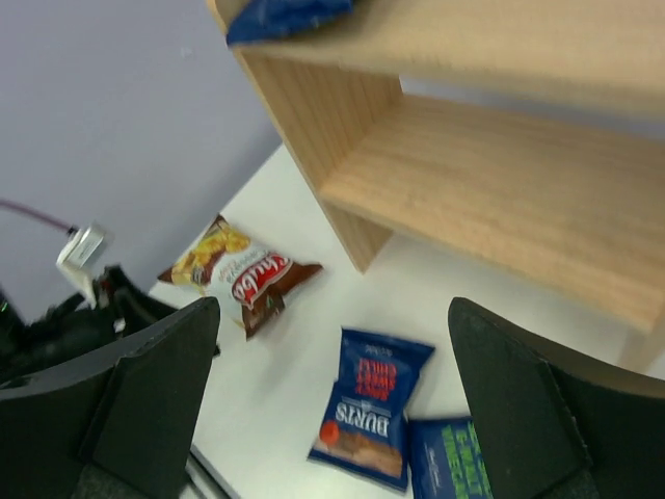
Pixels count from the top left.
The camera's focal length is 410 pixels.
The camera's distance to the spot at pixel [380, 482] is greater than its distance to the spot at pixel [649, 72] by 31.8 cm.
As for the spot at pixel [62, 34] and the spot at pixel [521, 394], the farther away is the spot at pixel [62, 34].
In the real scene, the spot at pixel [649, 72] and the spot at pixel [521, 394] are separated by 18.1 cm, point to point.
